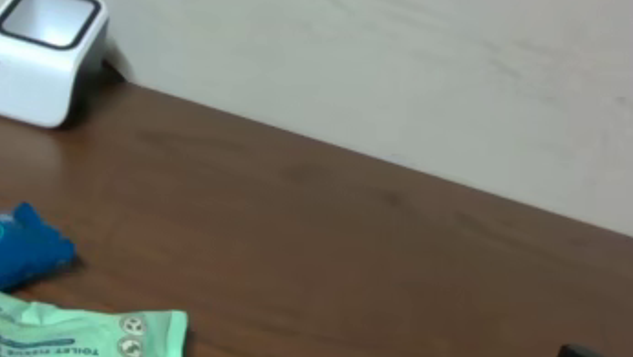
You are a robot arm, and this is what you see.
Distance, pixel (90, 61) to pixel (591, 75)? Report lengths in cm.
45.8
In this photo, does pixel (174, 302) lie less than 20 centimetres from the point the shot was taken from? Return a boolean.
false
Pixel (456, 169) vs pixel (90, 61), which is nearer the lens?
pixel (90, 61)
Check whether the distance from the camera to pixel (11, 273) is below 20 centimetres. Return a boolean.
false
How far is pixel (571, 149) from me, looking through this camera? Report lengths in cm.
61.9
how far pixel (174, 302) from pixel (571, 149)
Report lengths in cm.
44.1
